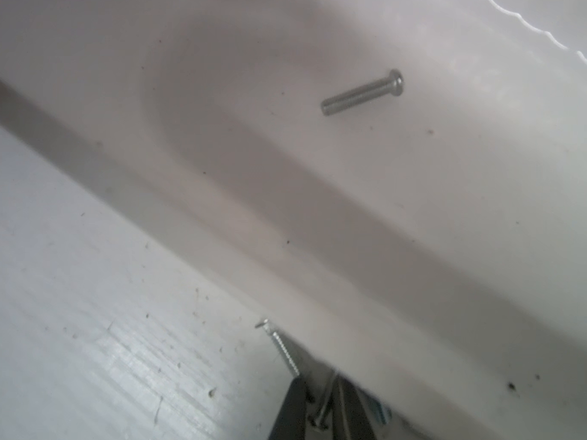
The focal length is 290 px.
Query: Is the gap between the camera and the point at <357, 60> smaller than 6 cm? (Y/N)
Result: N.
Query: Tell me the distance between the camera and the point at <577, 234>.
Result: Approximately 10.9 cm.
Query: Depth to the point at <265, 121>, please.
Result: Approximately 11.9 cm.
Query: Range to the point at <356, 358>?
Result: Approximately 10.1 cm.
Query: Find the distance between the point at <549, 199> and the camera.
Result: Approximately 11.2 cm.
Query: Please tell me the depth of the point at <250, 193> as seen from the camera.
Result: Approximately 11.4 cm.
